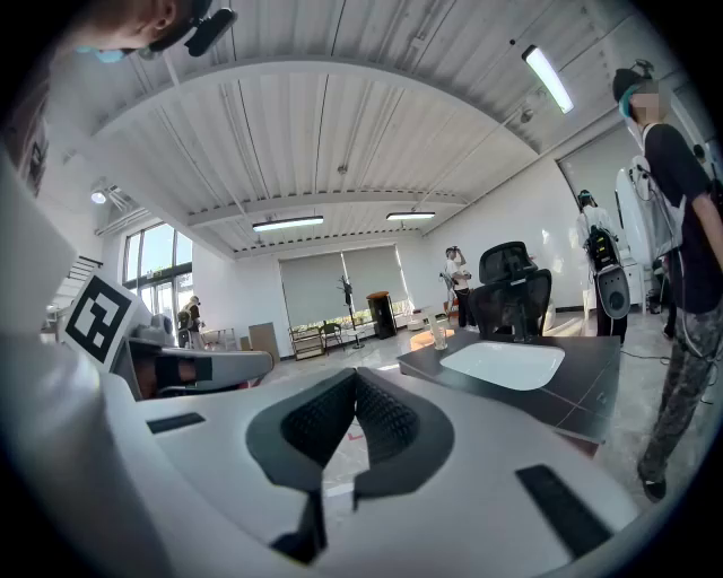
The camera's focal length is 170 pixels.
Need to know the nearer one: the surface at (246, 235) or the black office chair at (514, 288).

The black office chair at (514, 288)

Need to know the nearer one: the surface at (453, 185) or the surface at (454, 154).

The surface at (454, 154)

Need to know the nearer one: the surface at (341, 176) or the surface at (365, 301).

The surface at (341, 176)

